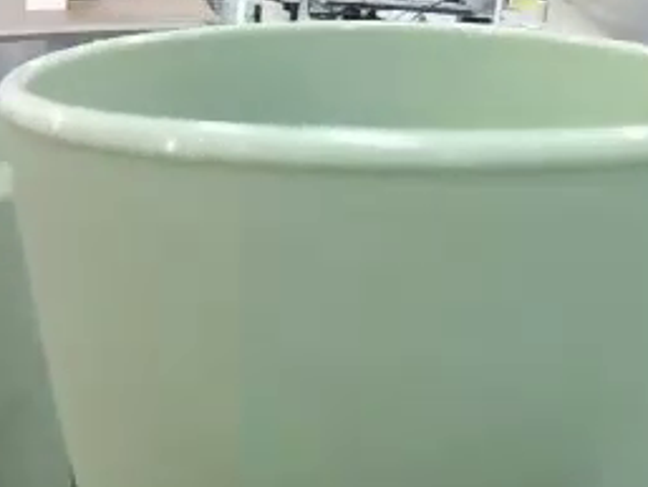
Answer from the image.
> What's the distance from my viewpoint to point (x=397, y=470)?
6.4cm
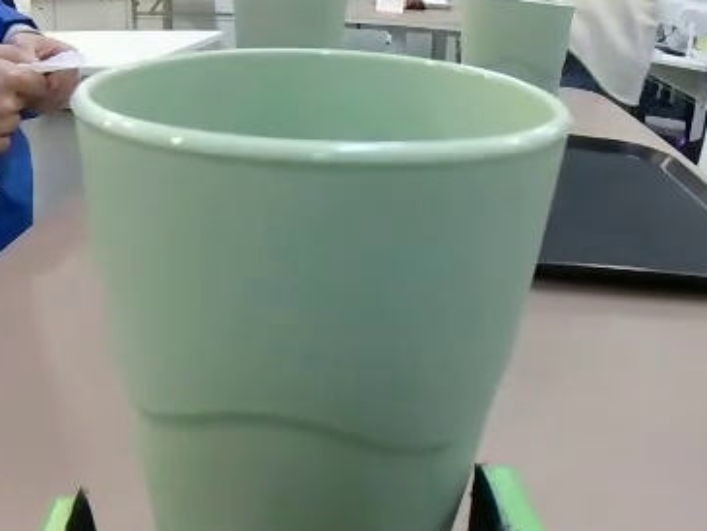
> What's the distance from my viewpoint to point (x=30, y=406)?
27.1cm
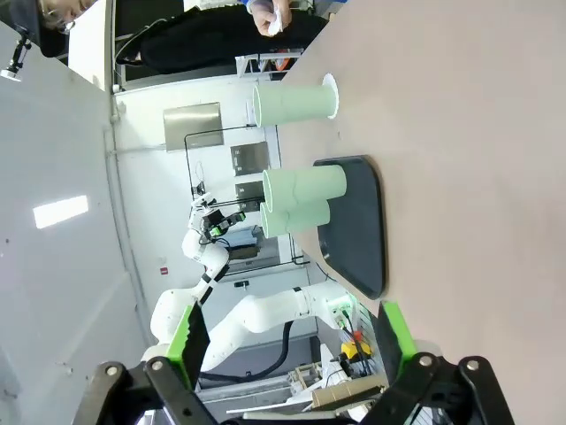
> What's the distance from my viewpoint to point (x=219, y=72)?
405.9cm
